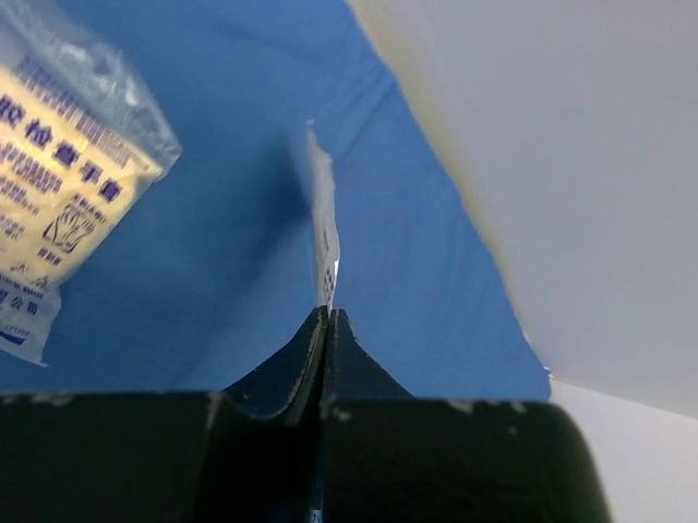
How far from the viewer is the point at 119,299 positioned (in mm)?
183

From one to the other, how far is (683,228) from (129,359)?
363 mm

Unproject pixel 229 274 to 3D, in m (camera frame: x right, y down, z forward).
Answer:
(-0.060, 0.004, 0.220)

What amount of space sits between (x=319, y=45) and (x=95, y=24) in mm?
119

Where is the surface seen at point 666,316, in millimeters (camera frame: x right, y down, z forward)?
(303, 47, 401)

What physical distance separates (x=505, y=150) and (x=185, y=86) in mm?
232

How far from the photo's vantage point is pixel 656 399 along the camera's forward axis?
575mm

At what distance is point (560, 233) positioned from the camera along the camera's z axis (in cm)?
37.5

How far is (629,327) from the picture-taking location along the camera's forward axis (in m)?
0.45

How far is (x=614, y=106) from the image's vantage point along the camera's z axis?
9.87 inches

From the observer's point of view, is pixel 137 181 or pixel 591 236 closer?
pixel 137 181

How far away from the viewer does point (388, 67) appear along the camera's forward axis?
29.0 centimetres

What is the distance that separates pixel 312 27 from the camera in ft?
0.79

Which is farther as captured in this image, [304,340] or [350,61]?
[350,61]

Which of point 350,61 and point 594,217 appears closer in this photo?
point 350,61

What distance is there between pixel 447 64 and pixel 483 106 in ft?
0.13

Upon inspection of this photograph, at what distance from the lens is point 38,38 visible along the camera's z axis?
0.468ft

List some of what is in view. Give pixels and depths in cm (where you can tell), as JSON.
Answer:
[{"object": "back wall", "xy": [567, 163], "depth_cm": 30.4}, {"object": "thin clear packet", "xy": [324, 233]}]
